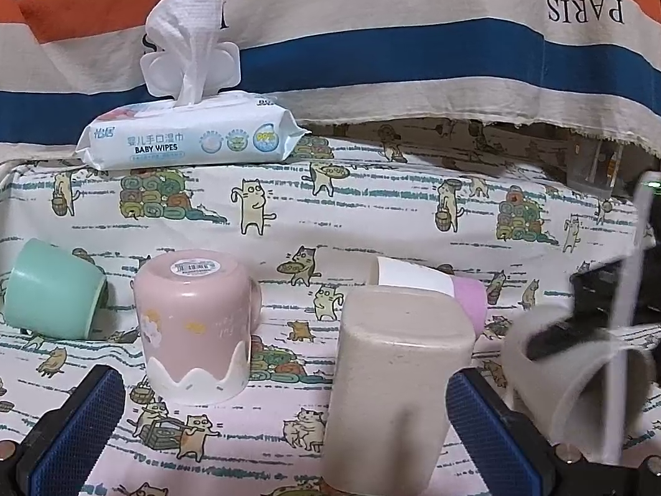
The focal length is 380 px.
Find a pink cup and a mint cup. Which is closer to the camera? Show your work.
Pink cup: pixel (196, 298), depth ~ 23.1 cm
Mint cup: pixel (54, 290), depth ~ 30.8 cm
Compare the depths: 23.1 < 30.8
Answer: pink cup
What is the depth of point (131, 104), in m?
0.382
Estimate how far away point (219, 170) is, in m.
0.347
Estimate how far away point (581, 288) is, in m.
0.155
